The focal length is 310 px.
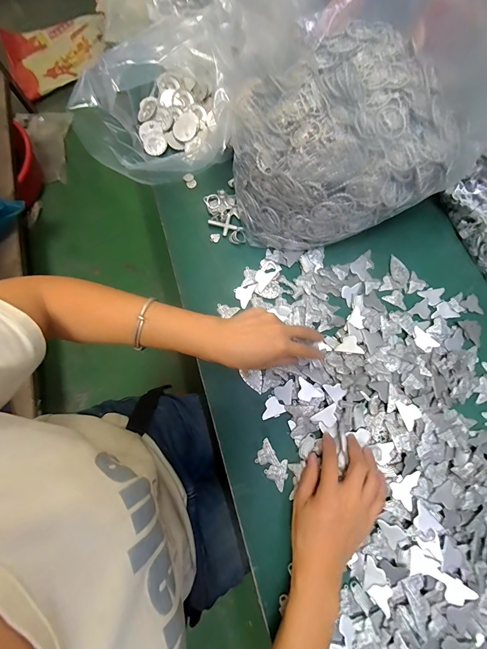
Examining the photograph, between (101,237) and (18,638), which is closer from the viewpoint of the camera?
(18,638)

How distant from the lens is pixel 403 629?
32.5 cm

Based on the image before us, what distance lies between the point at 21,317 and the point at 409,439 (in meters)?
0.43

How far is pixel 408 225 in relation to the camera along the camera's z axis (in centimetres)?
46.1

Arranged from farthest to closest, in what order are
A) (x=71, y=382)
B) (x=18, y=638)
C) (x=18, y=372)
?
1. (x=71, y=382)
2. (x=18, y=372)
3. (x=18, y=638)

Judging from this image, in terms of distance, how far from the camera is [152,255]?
124.2 cm

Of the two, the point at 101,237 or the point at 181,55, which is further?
the point at 101,237

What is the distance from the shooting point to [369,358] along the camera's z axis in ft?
1.30

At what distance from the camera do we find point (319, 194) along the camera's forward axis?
1.107 ft

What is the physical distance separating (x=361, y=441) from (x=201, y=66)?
57.7 cm

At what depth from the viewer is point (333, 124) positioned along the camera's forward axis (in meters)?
0.33

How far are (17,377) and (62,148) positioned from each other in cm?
144.6

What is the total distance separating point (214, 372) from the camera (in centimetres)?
40.3

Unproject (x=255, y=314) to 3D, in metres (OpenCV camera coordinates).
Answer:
(0.014, -0.012, 0.359)

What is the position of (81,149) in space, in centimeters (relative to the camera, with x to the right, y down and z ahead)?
(-64.1, -69.3, 121.0)

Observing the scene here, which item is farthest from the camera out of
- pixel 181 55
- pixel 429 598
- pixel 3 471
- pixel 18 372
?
pixel 181 55

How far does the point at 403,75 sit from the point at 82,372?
122.4cm

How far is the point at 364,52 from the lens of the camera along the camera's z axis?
34.3 cm

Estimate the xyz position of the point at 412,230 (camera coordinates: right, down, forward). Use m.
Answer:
(0.253, -0.141, 0.460)

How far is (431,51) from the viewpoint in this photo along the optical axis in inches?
20.90

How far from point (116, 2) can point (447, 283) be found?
0.71 metres

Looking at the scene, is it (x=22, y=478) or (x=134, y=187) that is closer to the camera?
(x=22, y=478)

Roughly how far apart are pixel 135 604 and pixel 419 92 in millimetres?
535
